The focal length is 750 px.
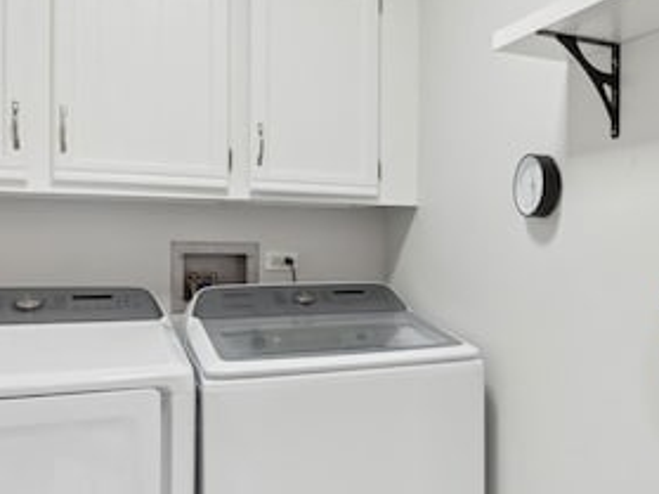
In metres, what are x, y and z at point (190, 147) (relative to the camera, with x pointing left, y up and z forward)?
(0.39, 0.29, 2.37)

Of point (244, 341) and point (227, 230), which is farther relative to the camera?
point (227, 230)

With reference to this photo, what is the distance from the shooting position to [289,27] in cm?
245

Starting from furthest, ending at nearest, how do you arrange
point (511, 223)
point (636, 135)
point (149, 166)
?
point (149, 166) > point (511, 223) > point (636, 135)

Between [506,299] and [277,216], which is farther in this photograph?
[277,216]

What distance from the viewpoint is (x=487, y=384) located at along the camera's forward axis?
2.08 meters

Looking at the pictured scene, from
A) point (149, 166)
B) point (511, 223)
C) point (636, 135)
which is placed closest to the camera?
point (636, 135)

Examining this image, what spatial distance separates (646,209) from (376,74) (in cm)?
127

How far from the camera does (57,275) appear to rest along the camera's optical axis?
2.55 metres

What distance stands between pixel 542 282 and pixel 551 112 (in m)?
0.43

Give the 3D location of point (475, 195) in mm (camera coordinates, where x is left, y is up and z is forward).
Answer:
(-431, 153, 2171)

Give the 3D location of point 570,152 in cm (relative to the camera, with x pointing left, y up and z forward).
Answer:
(-57, 23, 173)

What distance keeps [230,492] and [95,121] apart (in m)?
1.12

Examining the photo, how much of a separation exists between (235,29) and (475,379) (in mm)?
1282

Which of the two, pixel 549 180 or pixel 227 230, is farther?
pixel 227 230

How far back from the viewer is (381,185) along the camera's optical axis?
2544 millimetres

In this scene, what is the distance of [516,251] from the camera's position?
195cm

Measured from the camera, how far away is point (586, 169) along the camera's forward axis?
1666 mm

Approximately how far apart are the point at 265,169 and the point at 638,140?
124 cm

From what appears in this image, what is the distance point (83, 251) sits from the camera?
101 inches

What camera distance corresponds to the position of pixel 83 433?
1736mm

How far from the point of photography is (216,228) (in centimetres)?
268

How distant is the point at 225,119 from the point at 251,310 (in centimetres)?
58
